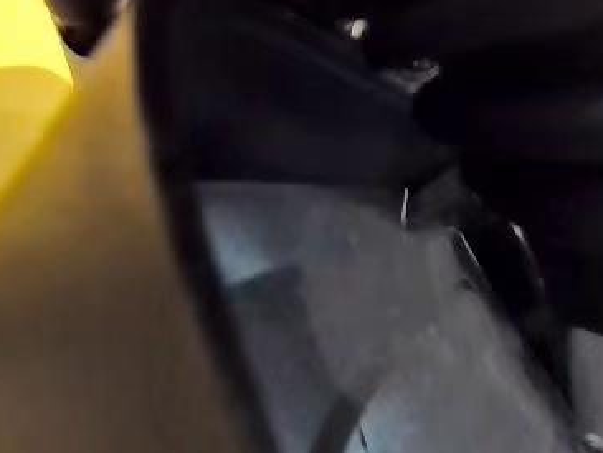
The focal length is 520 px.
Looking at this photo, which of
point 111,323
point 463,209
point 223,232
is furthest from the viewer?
point 463,209

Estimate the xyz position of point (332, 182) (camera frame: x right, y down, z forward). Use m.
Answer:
(0.006, -0.008, 0.106)

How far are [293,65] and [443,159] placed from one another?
4.5 cm

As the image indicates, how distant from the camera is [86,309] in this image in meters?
0.059

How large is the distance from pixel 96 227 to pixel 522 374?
0.388ft

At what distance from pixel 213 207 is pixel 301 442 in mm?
47

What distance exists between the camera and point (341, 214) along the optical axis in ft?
0.379

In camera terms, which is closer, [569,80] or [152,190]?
[569,80]

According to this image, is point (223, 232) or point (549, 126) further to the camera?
point (223, 232)

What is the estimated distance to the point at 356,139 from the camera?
94mm

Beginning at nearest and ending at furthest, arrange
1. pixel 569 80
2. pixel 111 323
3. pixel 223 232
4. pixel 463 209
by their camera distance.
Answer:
pixel 569 80
pixel 111 323
pixel 223 232
pixel 463 209

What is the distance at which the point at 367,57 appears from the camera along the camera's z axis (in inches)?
1.96

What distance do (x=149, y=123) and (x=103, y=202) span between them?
0.038ft

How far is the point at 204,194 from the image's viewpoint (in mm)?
92

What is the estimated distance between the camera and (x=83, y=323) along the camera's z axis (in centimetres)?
5.9

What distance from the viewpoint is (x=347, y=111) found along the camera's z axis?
0.086 meters

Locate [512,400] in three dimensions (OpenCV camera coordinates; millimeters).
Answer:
(55, 45, 134)

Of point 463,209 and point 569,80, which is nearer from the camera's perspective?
point 569,80

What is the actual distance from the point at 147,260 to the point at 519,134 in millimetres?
41

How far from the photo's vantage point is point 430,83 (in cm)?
5.2

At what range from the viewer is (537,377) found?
0.138 metres

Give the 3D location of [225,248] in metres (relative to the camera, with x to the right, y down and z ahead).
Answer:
(-0.014, 0.004, 0.095)

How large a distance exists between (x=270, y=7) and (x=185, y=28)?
0.010m
